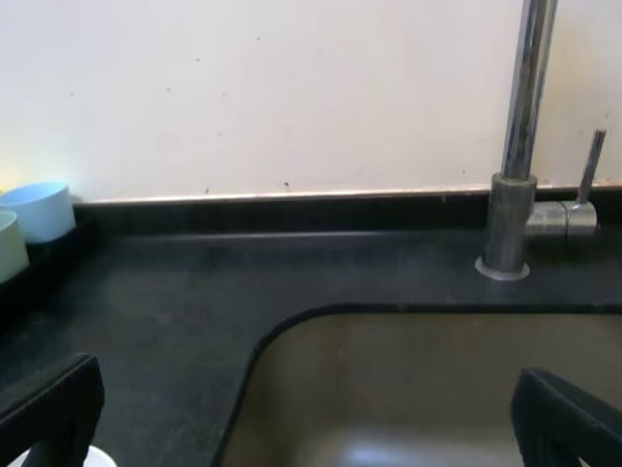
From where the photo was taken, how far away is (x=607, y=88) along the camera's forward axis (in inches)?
16.70

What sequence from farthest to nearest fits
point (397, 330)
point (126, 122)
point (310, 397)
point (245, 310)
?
point (126, 122), point (245, 310), point (397, 330), point (310, 397)

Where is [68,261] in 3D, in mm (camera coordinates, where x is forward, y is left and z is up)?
(476, 274, -32)

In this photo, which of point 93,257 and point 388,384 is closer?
point 388,384

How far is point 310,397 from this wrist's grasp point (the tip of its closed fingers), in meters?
0.222

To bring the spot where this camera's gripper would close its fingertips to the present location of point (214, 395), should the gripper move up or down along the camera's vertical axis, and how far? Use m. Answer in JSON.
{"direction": "down", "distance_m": 0.084}

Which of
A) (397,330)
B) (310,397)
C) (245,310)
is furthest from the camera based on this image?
(245,310)

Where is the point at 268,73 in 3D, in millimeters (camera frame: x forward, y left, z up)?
(441, 44, 166)

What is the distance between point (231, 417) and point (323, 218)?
26.3 centimetres

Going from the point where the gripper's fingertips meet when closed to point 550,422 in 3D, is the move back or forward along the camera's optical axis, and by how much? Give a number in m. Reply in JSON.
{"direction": "back", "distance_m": 0.017}

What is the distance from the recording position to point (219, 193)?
0.510 meters

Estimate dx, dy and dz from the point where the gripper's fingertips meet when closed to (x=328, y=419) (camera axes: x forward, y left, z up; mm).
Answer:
(188, -12, -95)

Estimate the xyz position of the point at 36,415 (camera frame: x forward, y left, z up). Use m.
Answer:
(0.074, 0.048, -0.032)

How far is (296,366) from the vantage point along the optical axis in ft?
1.055

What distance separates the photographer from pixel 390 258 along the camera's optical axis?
0.437 metres

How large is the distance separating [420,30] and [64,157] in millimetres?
431

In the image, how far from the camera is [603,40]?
407 millimetres

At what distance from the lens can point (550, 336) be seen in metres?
0.338

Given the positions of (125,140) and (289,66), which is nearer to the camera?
(289,66)

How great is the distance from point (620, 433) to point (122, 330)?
384mm

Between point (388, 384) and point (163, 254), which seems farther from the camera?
point (163, 254)

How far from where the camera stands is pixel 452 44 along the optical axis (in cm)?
41.1

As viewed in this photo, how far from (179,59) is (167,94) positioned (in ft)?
0.131

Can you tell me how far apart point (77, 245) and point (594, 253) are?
1.838 feet

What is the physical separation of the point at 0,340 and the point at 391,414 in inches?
13.67

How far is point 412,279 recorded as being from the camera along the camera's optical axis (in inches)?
15.86

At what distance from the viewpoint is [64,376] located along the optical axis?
84mm
